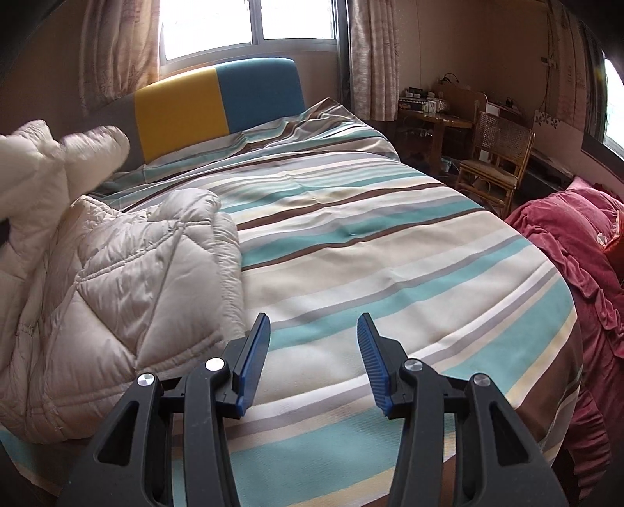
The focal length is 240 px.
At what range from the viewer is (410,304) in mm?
187

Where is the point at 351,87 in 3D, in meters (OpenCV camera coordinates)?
(0.237, -1.038, 1.150)

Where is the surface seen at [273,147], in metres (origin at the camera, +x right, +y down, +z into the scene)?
(-0.121, -0.360, 0.694)

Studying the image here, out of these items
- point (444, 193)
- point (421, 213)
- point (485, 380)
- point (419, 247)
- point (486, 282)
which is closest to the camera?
point (485, 380)

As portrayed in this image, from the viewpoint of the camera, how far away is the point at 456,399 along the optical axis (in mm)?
61

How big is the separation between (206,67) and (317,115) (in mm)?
580

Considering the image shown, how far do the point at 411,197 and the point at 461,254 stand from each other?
0.134 meters

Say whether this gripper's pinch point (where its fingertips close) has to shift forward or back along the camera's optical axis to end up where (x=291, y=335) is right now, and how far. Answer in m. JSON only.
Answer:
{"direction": "forward", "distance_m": 0.046}

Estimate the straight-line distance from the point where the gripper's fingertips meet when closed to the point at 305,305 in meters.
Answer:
0.068

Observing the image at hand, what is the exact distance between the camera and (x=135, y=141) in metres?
0.709

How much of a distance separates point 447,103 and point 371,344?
6.533 ft

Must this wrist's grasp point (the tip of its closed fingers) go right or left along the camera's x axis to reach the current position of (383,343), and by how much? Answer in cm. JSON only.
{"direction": "right", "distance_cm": 2.9}

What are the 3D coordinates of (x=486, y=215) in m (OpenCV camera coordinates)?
(0.260, -0.068, 0.285)

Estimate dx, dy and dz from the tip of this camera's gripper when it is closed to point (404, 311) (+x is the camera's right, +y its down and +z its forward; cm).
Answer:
(7.4, 0.4, 5.3)

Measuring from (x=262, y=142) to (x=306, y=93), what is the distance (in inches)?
25.37

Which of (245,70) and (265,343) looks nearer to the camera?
(265,343)

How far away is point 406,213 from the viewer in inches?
11.47

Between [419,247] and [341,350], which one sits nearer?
[341,350]

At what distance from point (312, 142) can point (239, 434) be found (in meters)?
0.774

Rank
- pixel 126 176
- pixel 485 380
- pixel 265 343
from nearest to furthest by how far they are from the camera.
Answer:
pixel 485 380
pixel 265 343
pixel 126 176

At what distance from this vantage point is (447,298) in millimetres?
185

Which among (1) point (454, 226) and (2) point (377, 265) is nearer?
(2) point (377, 265)

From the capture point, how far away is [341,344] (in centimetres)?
16.7

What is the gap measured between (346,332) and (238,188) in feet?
0.974

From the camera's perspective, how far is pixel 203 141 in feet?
2.787

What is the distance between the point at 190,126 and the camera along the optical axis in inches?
31.44

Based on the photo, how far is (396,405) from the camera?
0.063 metres
